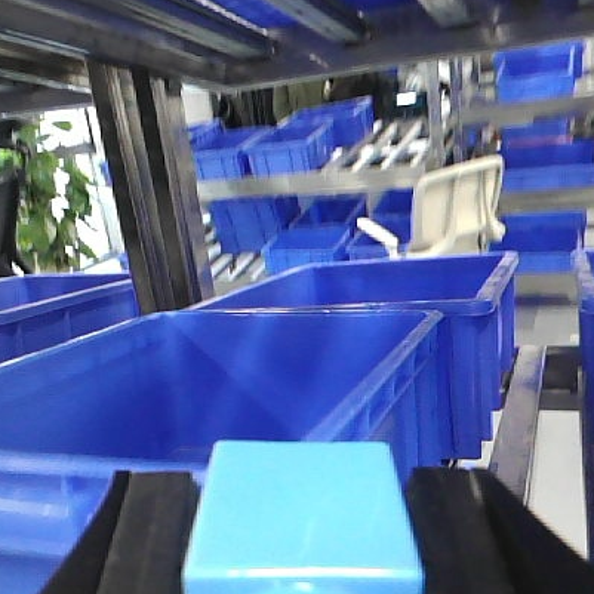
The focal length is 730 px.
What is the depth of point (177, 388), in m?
0.796
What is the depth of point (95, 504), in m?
0.373
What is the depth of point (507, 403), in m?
0.840
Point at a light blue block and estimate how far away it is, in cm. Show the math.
Position in the image: (302, 574)
Opposite edges: (184, 572), (421, 572)
Apparent span = 421 - 184 = 237 px
True span ~ 2.9 cm
Distance from the camera = focal length * true span / apparent span = 730 * 2.9 / 237 = 8.9 cm
